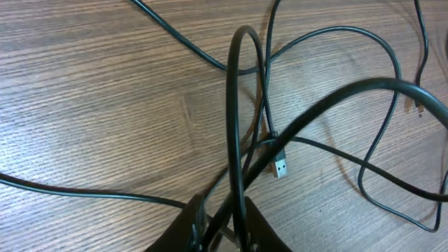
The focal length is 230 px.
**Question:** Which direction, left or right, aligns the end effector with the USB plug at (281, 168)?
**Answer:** right

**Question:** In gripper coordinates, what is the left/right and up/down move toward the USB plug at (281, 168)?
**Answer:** 1.7 in to the right / 1.3 in down

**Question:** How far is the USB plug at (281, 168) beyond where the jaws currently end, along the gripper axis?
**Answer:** 2.8 in

